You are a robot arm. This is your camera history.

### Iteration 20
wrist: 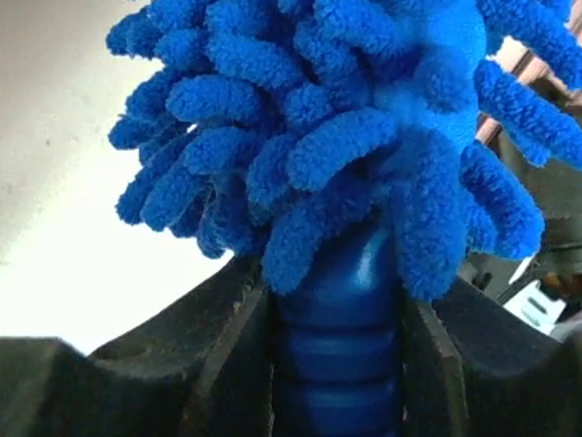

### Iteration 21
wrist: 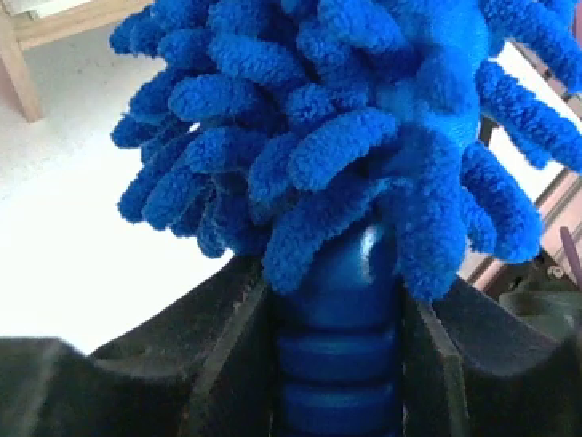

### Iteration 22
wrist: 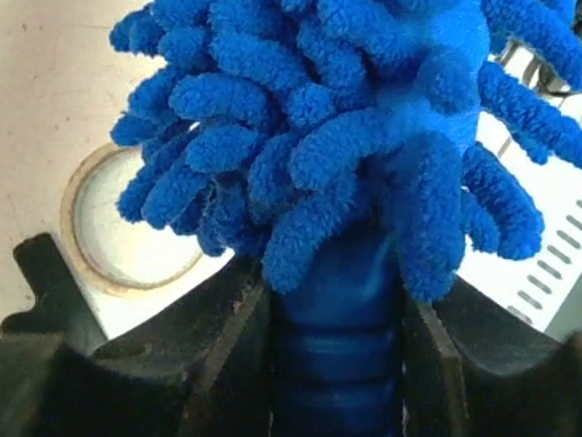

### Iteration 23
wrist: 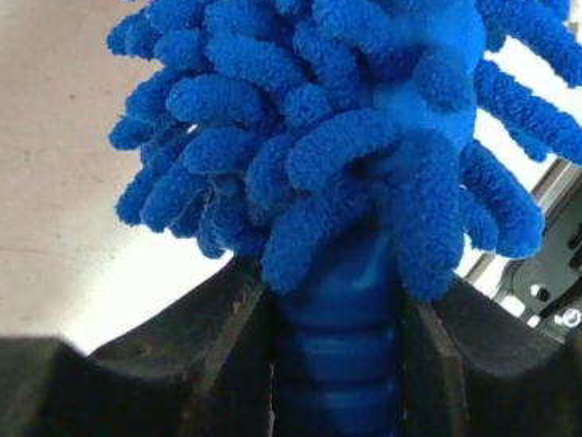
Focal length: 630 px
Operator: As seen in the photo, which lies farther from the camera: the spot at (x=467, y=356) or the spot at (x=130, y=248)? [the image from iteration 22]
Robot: The spot at (x=130, y=248) is more distant.
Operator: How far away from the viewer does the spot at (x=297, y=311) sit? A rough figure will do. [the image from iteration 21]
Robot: Approximately 10 cm.
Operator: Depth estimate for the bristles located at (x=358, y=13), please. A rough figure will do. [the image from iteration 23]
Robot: Roughly 9 cm from the viewpoint.
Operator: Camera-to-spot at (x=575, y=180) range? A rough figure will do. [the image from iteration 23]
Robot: The spot at (x=575, y=180) sits about 32 cm away.
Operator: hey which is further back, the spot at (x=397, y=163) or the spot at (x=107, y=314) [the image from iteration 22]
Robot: The spot at (x=107, y=314) is farther.
